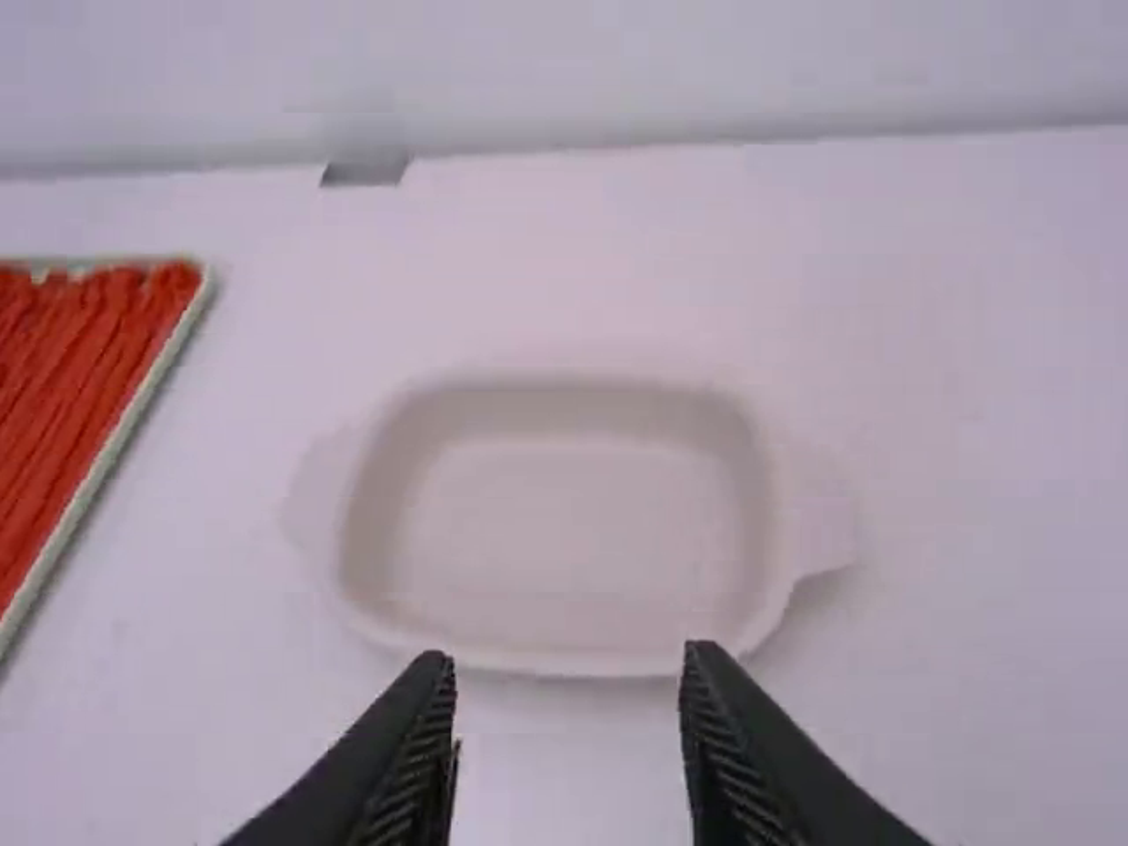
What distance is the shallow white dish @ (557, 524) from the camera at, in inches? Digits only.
13.0
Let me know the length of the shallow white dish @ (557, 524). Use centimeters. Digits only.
22.0
